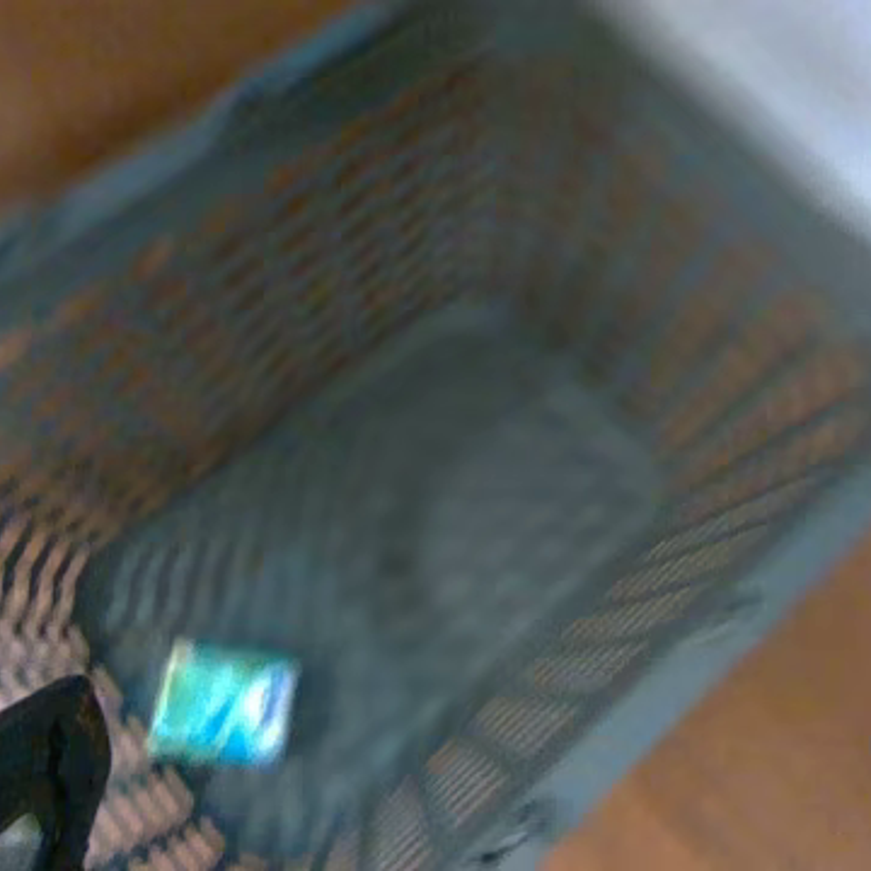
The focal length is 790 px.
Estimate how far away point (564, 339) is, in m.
0.55
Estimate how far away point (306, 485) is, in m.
0.53
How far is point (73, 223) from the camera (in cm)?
31.6
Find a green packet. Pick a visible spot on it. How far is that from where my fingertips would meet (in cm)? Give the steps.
Where the fingertips would meet: at (491, 715), depth ≈ 9.5 cm
Green packet: at (231, 688), depth ≈ 45.3 cm
Forward = object depth - fingertip depth = 45.3 - 9.5 = 35.8 cm
Right of the fingertips ≈ -15.4 cm
Down from the fingertips ≈ 11.1 cm
Distance = sqrt(forward^2 + right^2 + down^2) = sqrt(35.8^2 + (-15.4)^2 + 11.1^2) = 40.5 cm
